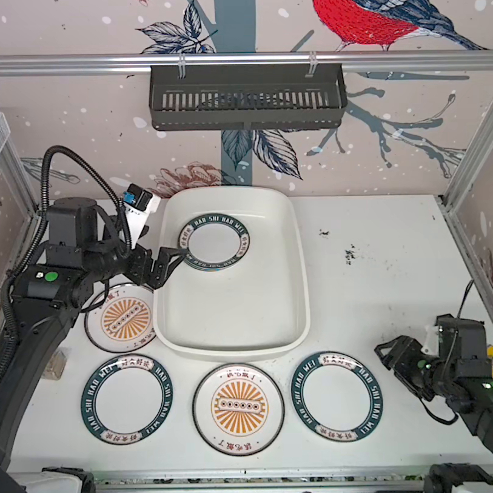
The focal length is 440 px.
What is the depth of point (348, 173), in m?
1.209
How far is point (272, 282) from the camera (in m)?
1.055
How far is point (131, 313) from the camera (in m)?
1.008
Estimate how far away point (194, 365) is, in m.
0.922
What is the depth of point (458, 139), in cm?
112.3
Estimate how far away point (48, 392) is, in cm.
88.6
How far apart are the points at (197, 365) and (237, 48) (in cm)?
68.3
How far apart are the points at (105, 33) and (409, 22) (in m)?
0.627
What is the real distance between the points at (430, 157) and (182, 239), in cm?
69.3
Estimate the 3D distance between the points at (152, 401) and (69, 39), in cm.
76.7
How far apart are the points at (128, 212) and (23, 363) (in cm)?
26.4
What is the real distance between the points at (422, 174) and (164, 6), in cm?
79.6
